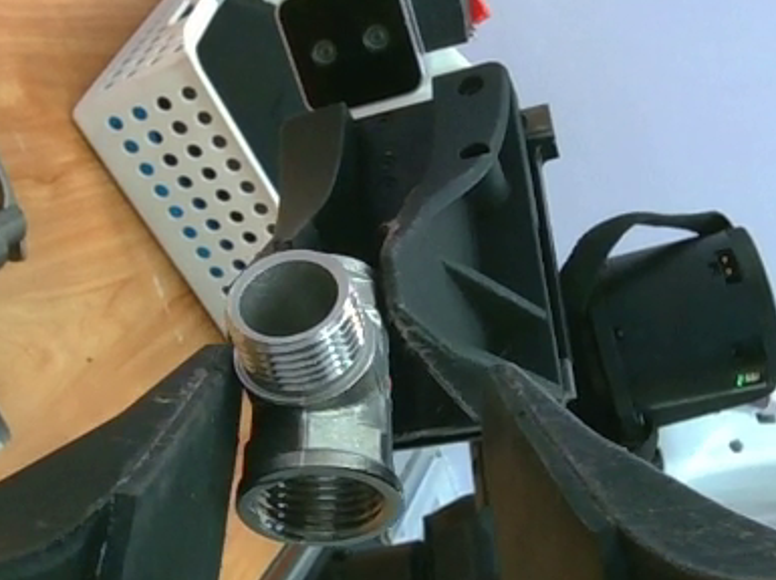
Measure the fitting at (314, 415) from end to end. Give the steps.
Real size ≈ 4.6 cm
Endpoints: (304, 249), (323, 543)
Size in pixels = √((323 − 304)² + (543 − 249)²) = 295 px
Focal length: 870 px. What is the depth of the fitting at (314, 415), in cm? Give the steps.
Depth = focal length × real size / size in pixels = 870 × 4.6 / 295 = 13.6 cm
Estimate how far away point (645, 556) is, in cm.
6.8
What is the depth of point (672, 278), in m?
0.293
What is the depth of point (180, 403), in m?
0.117
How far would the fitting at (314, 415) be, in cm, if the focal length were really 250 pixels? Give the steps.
Depth = focal length × real size / size in pixels = 250 × 4.6 / 295 = 3.9 cm
